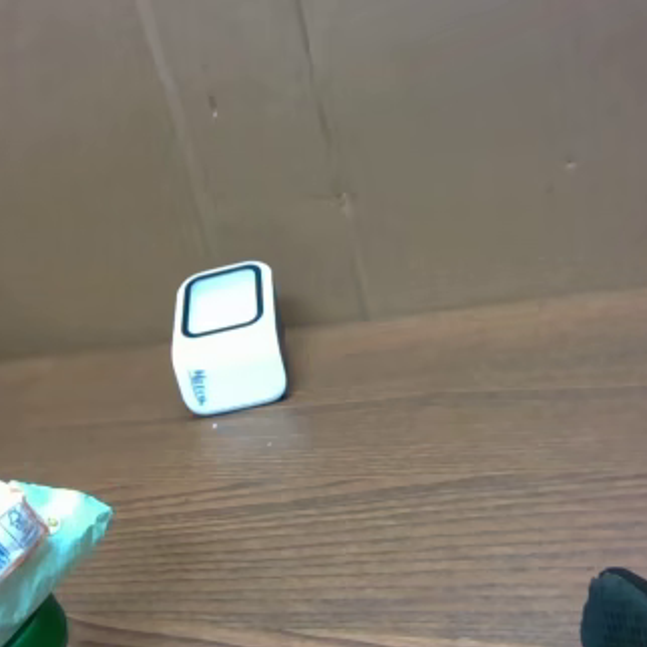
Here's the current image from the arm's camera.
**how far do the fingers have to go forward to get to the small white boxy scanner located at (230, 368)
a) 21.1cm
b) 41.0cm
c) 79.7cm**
b

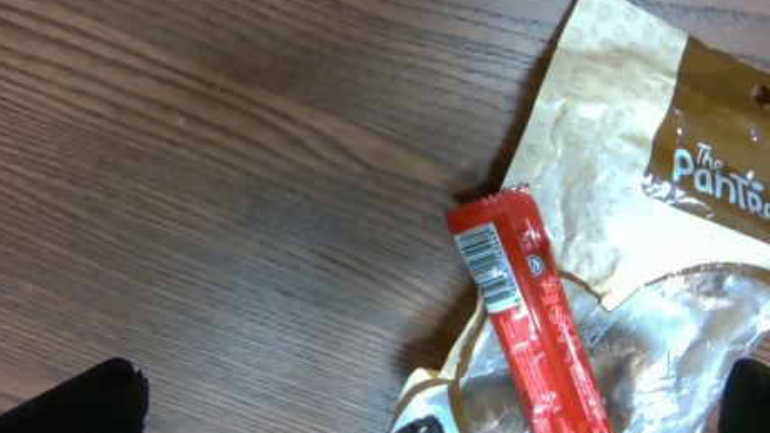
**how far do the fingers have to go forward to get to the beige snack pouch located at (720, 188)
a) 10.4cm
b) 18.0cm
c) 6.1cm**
a

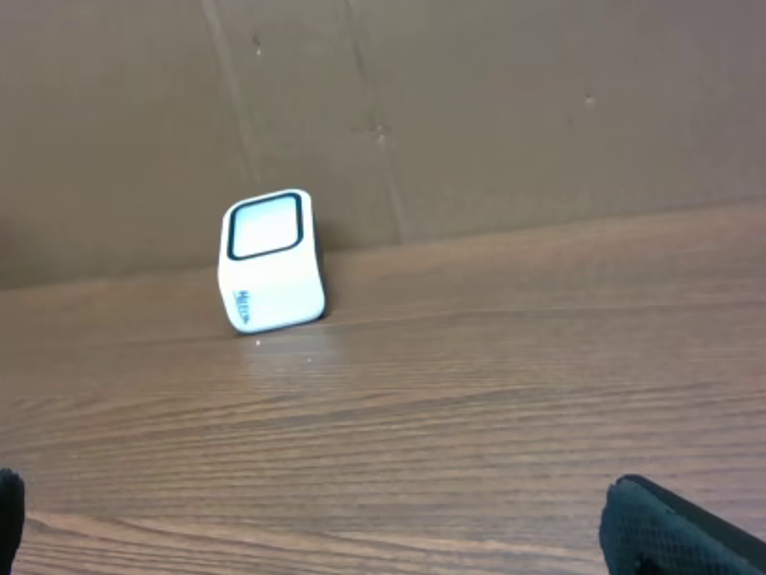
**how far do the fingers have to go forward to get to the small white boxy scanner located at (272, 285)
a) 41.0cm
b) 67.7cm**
a

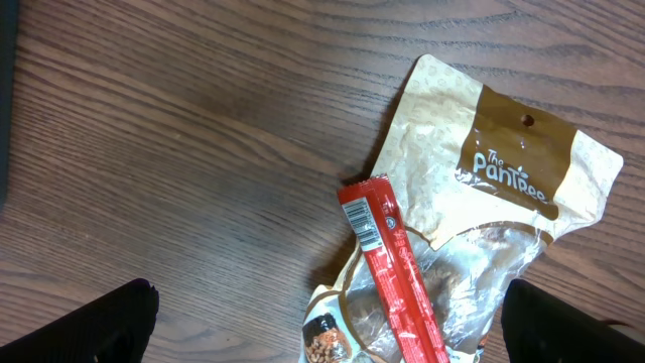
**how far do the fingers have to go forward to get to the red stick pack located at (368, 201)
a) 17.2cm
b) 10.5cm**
b

